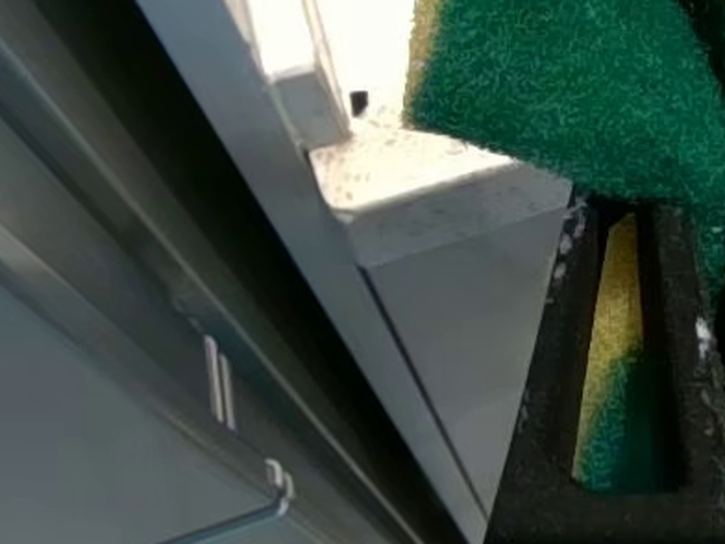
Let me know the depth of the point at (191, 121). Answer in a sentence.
The depth is 0.351m.
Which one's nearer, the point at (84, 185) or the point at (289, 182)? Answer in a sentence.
The point at (84, 185) is nearer the lens.
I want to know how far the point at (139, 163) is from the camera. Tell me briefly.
Roughly 0.322m from the viewpoint.
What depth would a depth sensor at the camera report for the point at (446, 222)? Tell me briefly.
Close to 0.361m.
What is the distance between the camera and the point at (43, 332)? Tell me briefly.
0.312m or so.
